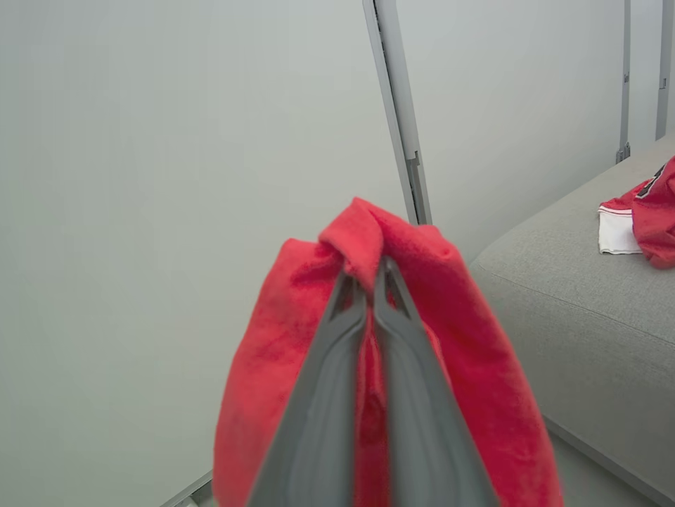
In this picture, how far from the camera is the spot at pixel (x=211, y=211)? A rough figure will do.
The spot at pixel (x=211, y=211) sits about 61 centimetres away.
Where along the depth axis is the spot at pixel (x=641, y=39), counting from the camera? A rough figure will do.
112 centimetres, roughly.
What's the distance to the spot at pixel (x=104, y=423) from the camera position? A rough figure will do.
Looks like 61 centimetres.
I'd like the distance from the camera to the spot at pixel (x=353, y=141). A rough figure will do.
The spot at pixel (x=353, y=141) sits about 70 centimetres away.
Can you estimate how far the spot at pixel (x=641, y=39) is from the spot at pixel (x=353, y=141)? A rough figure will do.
About 133 centimetres apart.
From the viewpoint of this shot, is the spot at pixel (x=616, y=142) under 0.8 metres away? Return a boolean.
False
